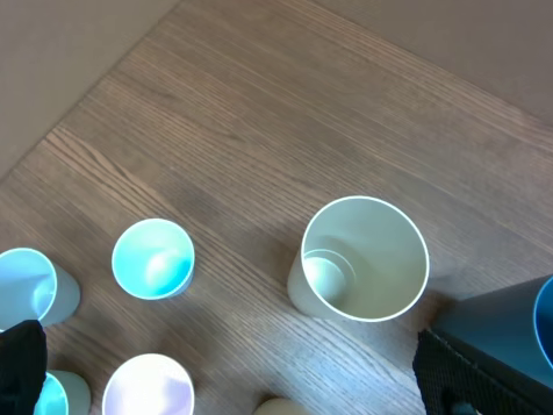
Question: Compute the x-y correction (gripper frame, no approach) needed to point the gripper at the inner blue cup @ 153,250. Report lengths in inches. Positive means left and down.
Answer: +3.5, +6.1

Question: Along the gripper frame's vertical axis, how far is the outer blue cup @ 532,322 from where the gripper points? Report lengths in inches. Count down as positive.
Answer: +4.5

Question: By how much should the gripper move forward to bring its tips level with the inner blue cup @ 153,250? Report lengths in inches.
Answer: 11.1

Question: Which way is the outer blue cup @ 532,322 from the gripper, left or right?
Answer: right

